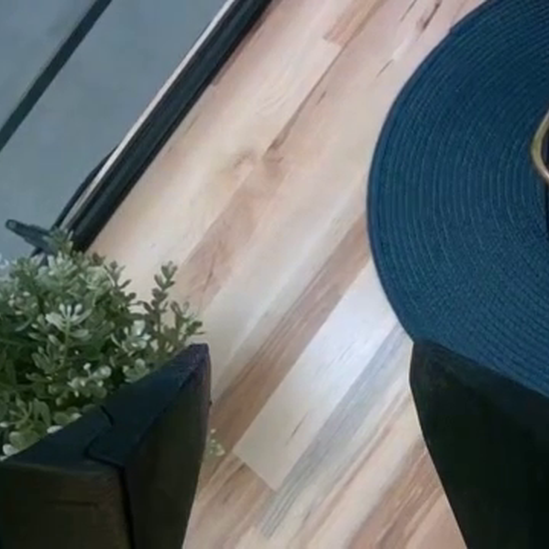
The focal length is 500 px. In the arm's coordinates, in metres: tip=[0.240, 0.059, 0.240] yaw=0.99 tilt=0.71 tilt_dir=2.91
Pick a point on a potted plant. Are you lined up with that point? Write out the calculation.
Potted plant: at (0, 359)
Spot straight below the gripper: (385, 416)
Gap right in the picture ≈ -0.163 m
Gap up in the picture ≈ 0.021 m
Picture right, in the arm's axes = (cos(yaw), sin(yaw)) = (cos(0.99), sin(0.99)) = (0.549, 0.836)
Picture up, in the arm's axes = (-sin(yaw), cos(yaw)) = (-0.836, 0.549)
Move = gap right × picture right + gap up × picture up = -0.163 × (0.549, 0.836) + 0.021 × (-0.836, 0.549) = (-0.107, -0.125) m
Target = tip + move = (0.240, 0.059) + (-0.107, -0.125) = (0.133, -0.066) m
Distance to move = √((-0.107)² + (-0.125)²) = 0.165 m
Lined up (within 0.02 m)? 0.165 ≥ 0.02, so no
